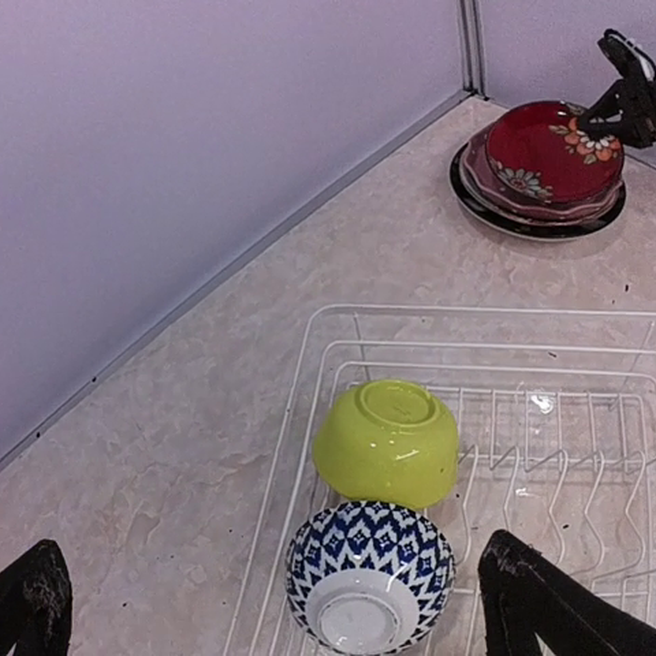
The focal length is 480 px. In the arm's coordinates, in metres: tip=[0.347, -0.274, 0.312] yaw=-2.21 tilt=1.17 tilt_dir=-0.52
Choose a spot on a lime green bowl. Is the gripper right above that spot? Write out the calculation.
Lime green bowl: pixel (388, 438)
Spot straight below the gripper: (367, 623)
Gap right in the image ≈ 0.026 m
Gap up in the image ≈ 0.115 m
Image right, in the arm's axes = (cos(yaw), sin(yaw)) = (cos(-2.21), sin(-2.21)) = (-0.597, -0.803)
Image up, in the arm's axes = (-sin(yaw), cos(yaw)) = (0.803, -0.597)
Move = gap right * image right + gap up * image up = 0.026 * (-0.597, -0.803) + 0.115 * (0.803, -0.597) = (0.077, -0.090) m
Target = tip + move = (0.347, -0.274) + (0.077, -0.090) = (0.424, -0.364) m
Length of the move = sqrt(0.077^2 + (-0.090)^2) = 0.118 m
Lined up (within 0.02 m)? 0.118 >= 0.02, so no
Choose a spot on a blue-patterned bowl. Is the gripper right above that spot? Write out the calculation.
Blue-patterned bowl: pixel (369, 563)
Spot straight below the gripper: (367, 623)
Gap right in the image ≈ 0.006 m
Gap up in the image ≈ 0.034 m
Image right, in the arm's axes = (cos(yaw), sin(yaw)) = (cos(-2.21), sin(-2.21)) = (-0.597, -0.803)
Image up, in the arm's axes = (-sin(yaw), cos(yaw)) = (0.803, -0.597)
Move = gap right * image right + gap up * image up = 0.006 * (-0.597, -0.803) + 0.034 * (0.803, -0.597) = (0.024, -0.025) m
Target = tip + move = (0.347, -0.274) + (0.024, -0.025) = (0.371, -0.299) m
Length of the move = sqrt(0.024^2 + (-0.025)^2) = 0.035 m
Lined up (within 0.02 m)? 0.035 >= 0.02, so no
